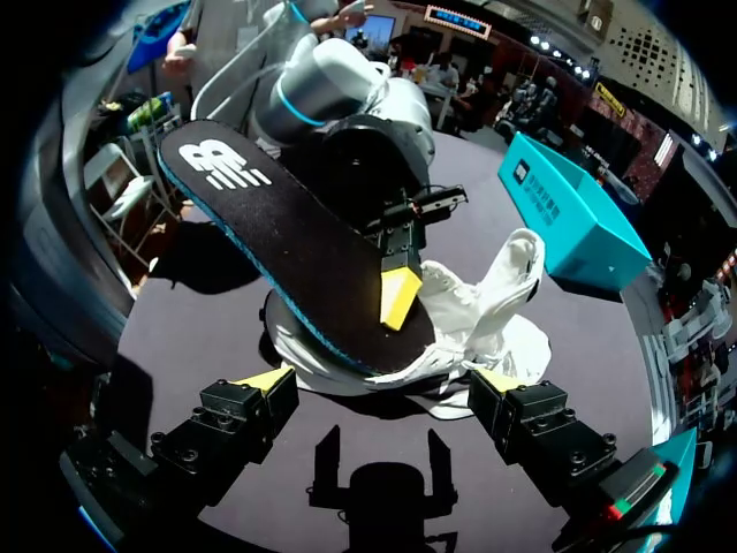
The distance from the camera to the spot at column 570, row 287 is thirty-six centimetres.
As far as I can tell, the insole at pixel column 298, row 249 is twelve centimetres from the camera.
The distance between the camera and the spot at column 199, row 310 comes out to twenty-two centimetres.
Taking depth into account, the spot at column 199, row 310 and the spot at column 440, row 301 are twenty-six centimetres apart.
